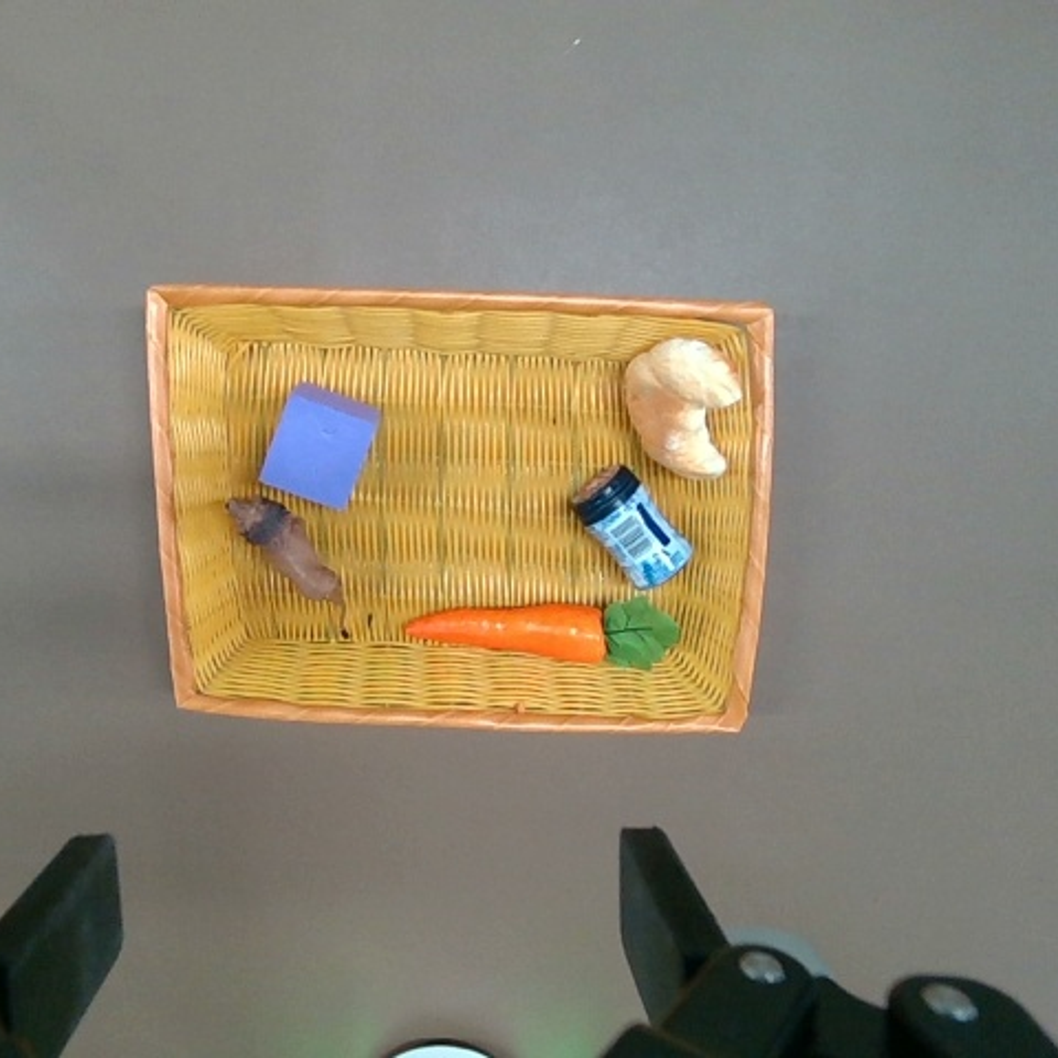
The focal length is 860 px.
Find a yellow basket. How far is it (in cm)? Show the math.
Position in the image: (499, 386)
Edges: (160, 502), (768, 519)
Apparent size = √((768 - 160)² + (519 - 502)²) = 608 px
Real size ≈ 39.5 cm
Distance = focal length × real size / apparent size = 860 × 39.5 / 608 = 55.9 cm
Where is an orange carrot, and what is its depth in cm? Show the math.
Position in the image: (558, 629)
Edges: (420, 619), (605, 635)
Apparent size = √((605 - 420)² + (635 - 619)²) = 186 px
Real size ≈ 13.1 cm
Distance = focal length × real size / apparent size = 860 × 13.1 / 186 = 60.6 cm
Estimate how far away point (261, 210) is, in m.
0.58
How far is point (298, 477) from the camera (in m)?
0.55
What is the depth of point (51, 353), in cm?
59.8
